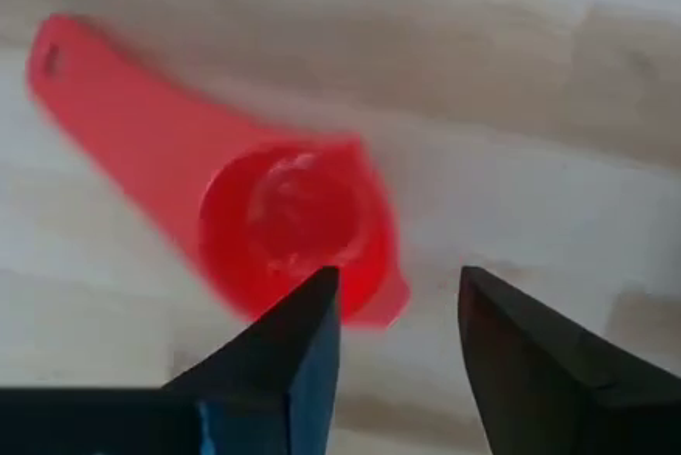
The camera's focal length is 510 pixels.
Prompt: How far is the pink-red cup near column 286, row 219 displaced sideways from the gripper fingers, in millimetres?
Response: 33 mm left.

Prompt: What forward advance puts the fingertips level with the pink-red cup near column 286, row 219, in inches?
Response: Approximately 2.3 in.

